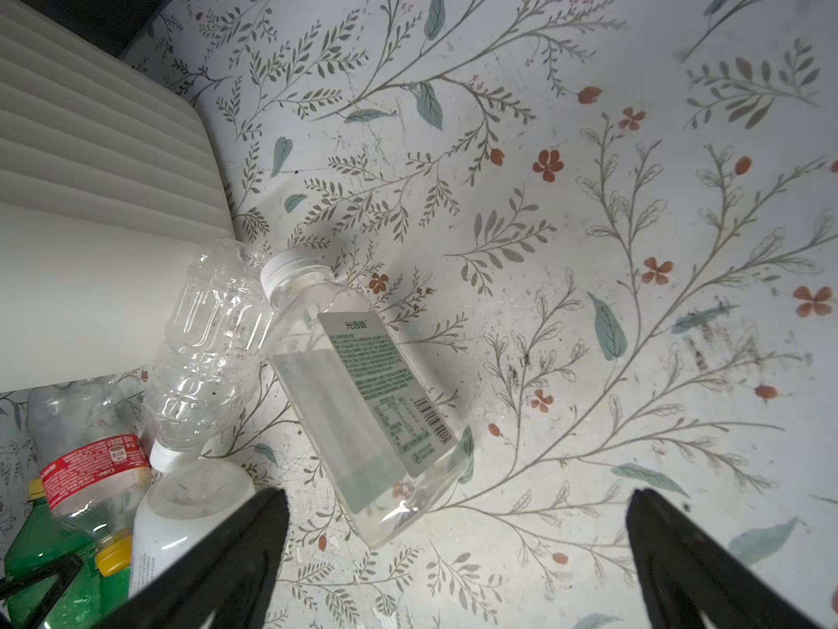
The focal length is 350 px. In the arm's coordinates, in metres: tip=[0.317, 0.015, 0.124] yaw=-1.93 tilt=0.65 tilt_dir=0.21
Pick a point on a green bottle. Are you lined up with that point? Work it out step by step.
Green bottle: at (45, 540)
Spot straight below the gripper: (531, 417)
Gap right in the picture ≈ -0.406 m
Gap up in the picture ≈ -0.120 m
Picture right, in the arm's axes = (cos(yaw), sin(yaw)) = (cos(-1.93), sin(-1.93)) = (-0.352, -0.936)
Picture up, in the arm's axes = (-sin(yaw), cos(yaw)) = (0.936, -0.352)
Move = gap right × picture right + gap up × picture up = -0.406 × (-0.352, -0.936) + (-0.120) × (0.936, -0.352) = (0.031, 0.422) m
Goal = tip + move = (0.317, 0.015) + (0.031, 0.422) = (0.348, 0.437) m
Distance to move = √(0.031² + 0.422²) = 0.423 m
Lined up (within 0.02 m)? 0.423 ≥ 0.02, so no
